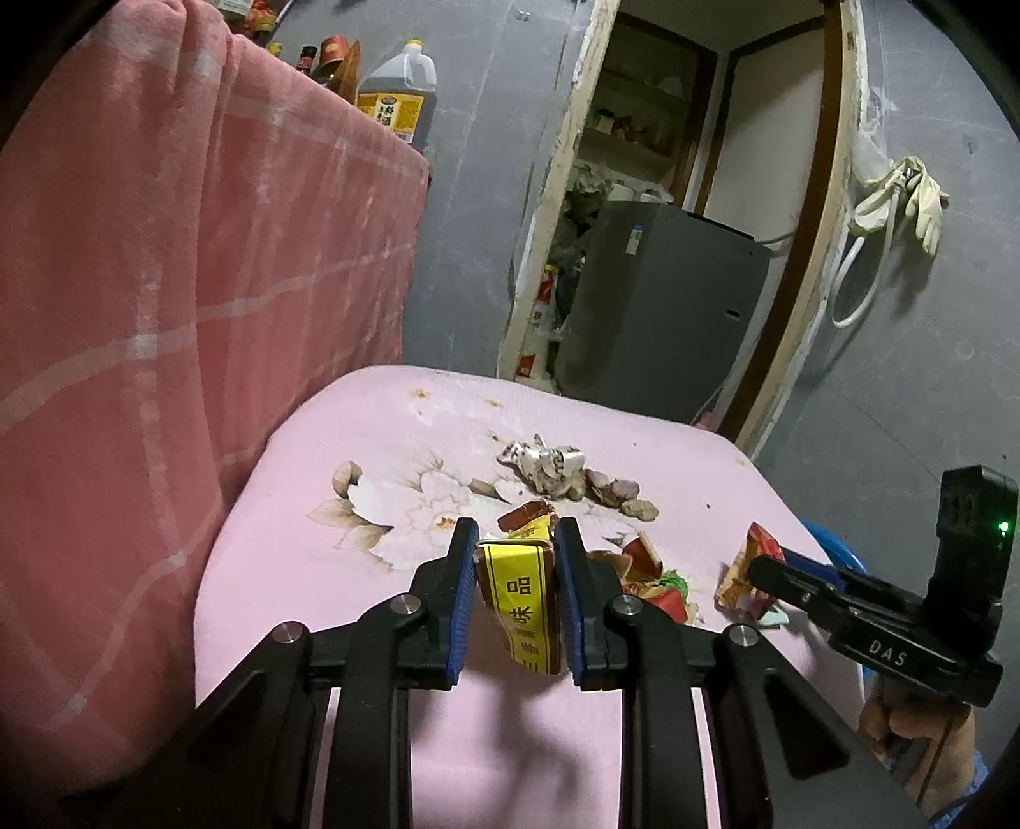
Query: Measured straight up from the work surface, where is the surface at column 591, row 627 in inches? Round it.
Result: 4 in
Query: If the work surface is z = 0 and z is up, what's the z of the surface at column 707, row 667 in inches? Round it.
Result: 4 in
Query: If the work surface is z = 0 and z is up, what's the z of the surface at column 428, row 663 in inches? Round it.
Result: 3 in
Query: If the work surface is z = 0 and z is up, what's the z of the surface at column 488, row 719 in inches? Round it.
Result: 0 in
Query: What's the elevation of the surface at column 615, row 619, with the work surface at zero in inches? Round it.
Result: 4 in
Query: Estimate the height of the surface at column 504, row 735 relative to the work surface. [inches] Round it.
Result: 0 in
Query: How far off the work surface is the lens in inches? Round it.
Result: 6 in
